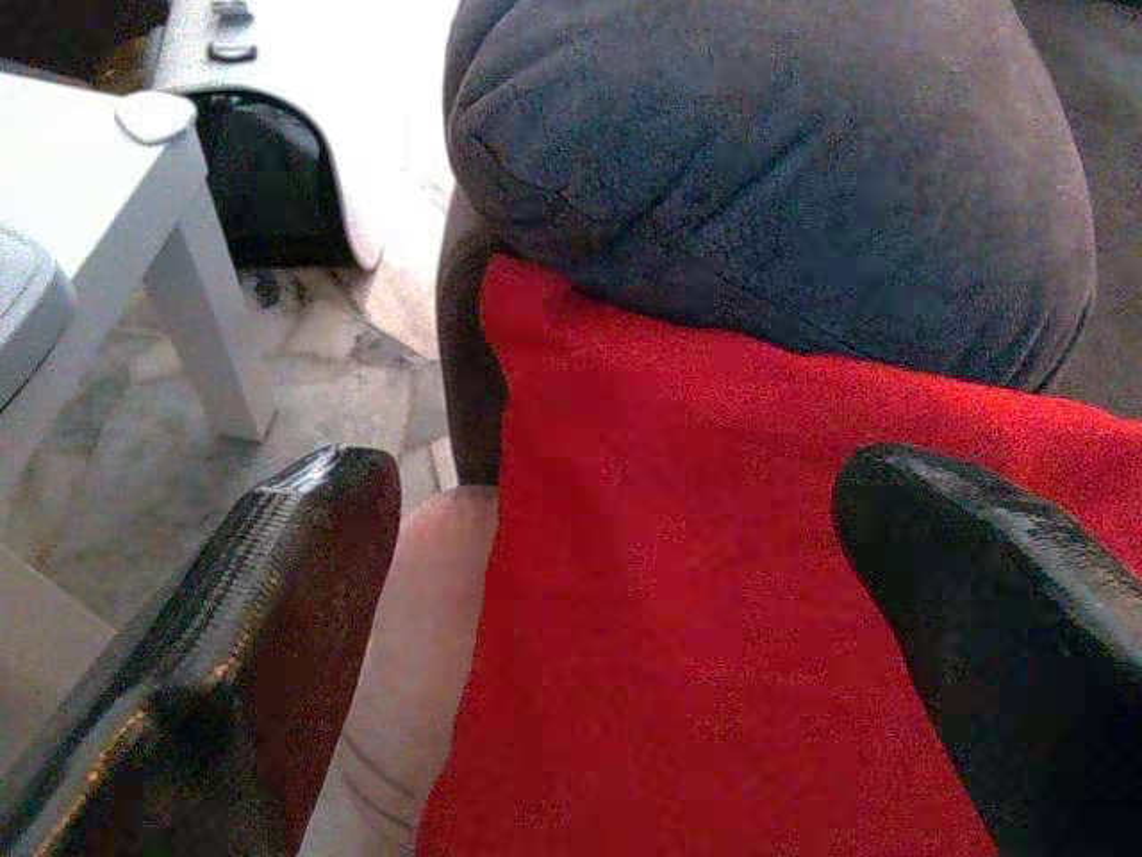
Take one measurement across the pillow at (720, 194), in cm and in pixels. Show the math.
Physical size ≈ 19.8 cm
Endpoints: (468, 194), (1085, 194)
Apparent size = 1085 - 468 = 617 px
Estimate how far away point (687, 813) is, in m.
0.26
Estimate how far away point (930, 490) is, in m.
0.08
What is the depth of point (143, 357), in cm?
77.1
